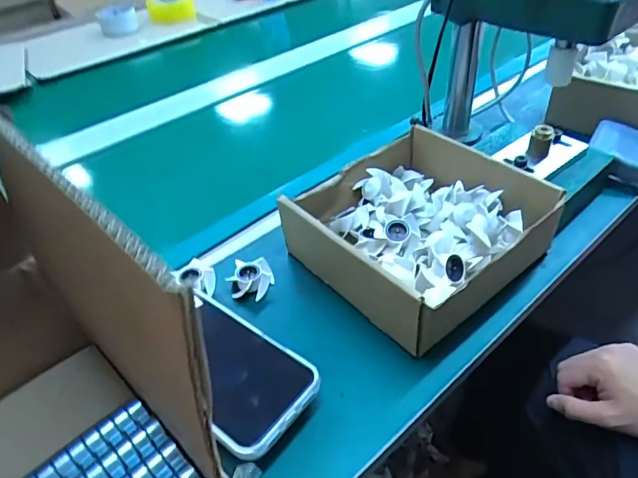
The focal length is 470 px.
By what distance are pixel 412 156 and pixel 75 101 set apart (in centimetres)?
105.8

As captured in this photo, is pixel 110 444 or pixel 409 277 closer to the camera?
pixel 110 444

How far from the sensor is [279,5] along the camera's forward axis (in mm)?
1351

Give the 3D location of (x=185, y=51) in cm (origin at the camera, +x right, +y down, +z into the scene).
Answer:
(-37.1, -52.3, 132.0)

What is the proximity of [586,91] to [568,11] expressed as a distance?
276 millimetres

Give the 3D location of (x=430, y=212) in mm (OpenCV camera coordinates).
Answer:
(111, -26, 472)

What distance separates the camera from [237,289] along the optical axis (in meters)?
0.463

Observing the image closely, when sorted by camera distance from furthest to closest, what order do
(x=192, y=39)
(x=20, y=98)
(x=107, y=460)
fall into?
(x=192, y=39)
(x=20, y=98)
(x=107, y=460)

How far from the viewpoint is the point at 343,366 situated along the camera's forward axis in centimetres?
39.9

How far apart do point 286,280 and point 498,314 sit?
20.0 cm

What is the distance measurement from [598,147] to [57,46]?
1336 mm

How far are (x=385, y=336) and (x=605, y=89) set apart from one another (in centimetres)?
45.5

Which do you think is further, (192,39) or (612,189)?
(192,39)

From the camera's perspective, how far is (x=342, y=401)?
0.371m

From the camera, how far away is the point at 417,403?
36.7 centimetres

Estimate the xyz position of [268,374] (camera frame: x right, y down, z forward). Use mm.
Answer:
(-38, 103, 358)

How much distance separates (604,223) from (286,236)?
12.78 inches

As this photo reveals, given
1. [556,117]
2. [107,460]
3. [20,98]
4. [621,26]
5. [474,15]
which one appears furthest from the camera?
[20,98]

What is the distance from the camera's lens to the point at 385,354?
1.316 ft

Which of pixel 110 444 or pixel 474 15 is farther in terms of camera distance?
pixel 474 15

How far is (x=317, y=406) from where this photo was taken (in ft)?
1.207

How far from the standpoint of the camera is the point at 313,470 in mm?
333

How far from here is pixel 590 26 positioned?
37.7cm
